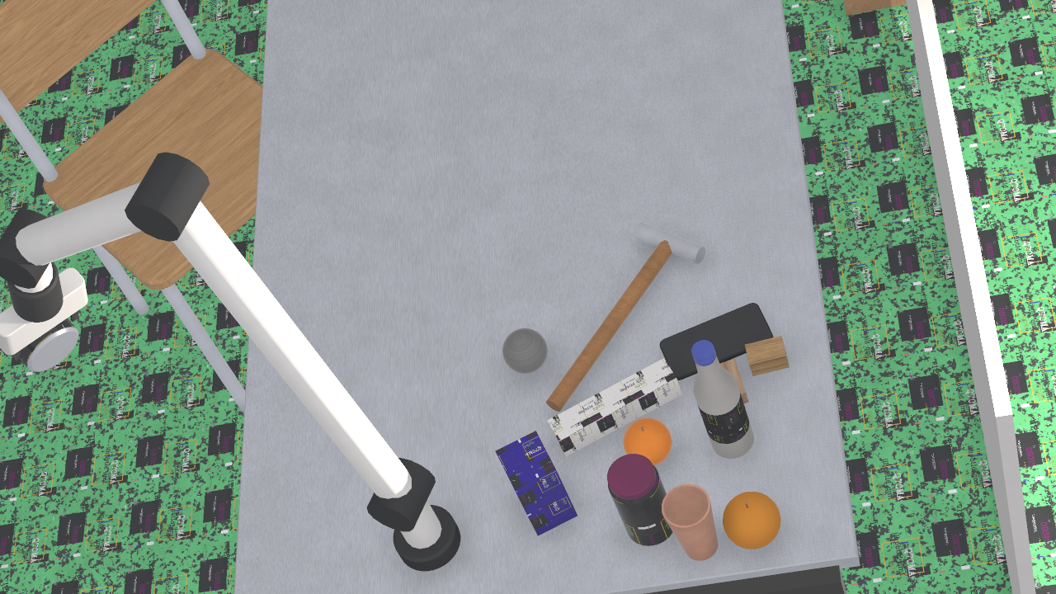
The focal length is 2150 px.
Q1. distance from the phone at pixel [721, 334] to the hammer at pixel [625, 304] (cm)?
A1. 15 centimeters

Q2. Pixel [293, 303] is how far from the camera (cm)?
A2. 334 centimeters

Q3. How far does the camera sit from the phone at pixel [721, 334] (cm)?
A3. 310 centimeters

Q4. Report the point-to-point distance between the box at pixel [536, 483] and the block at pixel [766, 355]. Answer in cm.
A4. 39 centimeters

